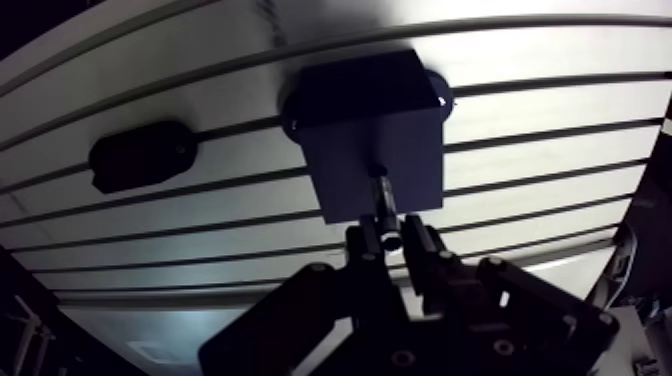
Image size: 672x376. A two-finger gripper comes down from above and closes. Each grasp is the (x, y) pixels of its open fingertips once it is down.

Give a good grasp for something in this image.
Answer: [[121, 116], [160, 188]]

